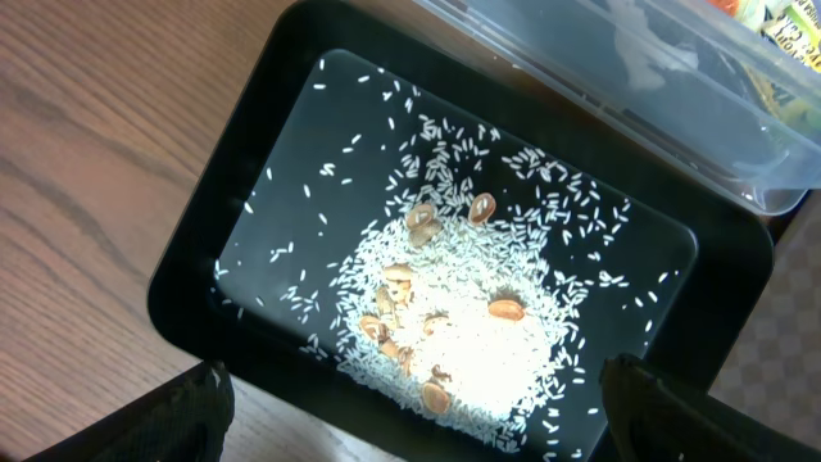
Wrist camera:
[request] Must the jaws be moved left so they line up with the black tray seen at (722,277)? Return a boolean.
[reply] false
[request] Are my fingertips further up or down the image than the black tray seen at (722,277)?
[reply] down
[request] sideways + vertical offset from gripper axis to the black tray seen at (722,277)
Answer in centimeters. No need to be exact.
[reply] 17 centimeters right, 5 centimeters down
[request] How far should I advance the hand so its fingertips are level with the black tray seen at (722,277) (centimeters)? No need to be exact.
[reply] approximately 12 centimeters
